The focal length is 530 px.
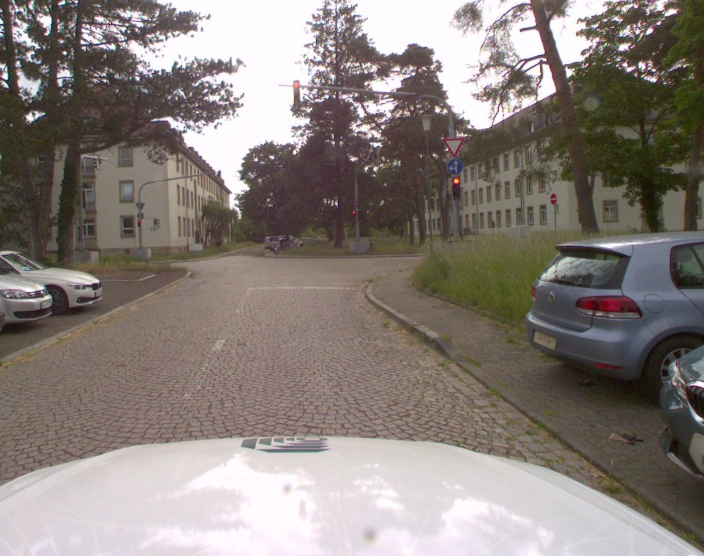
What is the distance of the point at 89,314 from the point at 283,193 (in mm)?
47918

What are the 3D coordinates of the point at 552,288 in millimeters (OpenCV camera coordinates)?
(1954, 90, 5660)

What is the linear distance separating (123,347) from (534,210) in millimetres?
61321

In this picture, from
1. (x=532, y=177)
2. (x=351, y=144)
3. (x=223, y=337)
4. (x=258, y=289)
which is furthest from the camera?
(x=351, y=144)

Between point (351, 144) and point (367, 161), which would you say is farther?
point (351, 144)

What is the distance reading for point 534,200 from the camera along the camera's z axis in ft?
208

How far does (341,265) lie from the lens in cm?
2866

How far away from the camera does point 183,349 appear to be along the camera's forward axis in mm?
7346

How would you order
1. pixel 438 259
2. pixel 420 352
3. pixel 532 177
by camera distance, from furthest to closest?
pixel 532 177 > pixel 438 259 > pixel 420 352

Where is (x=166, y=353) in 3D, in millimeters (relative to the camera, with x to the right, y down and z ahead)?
(-2581, 1040, 7129)

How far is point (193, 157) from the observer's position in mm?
62996

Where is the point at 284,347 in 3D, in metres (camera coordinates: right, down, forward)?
(-1.00, 0.97, 7.52)

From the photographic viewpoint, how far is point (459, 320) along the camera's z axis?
914 centimetres

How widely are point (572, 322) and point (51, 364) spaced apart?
6.23 meters

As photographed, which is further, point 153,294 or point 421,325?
point 153,294

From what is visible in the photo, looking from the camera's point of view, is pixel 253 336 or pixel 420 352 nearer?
pixel 420 352

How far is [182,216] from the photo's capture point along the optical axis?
57571 mm

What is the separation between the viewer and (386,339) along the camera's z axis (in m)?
8.26

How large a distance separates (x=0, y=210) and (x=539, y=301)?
49.3 m

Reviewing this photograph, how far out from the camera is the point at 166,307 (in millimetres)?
12446

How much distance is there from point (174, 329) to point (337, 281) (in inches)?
394

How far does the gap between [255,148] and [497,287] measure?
5533cm

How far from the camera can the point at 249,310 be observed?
37.1 ft
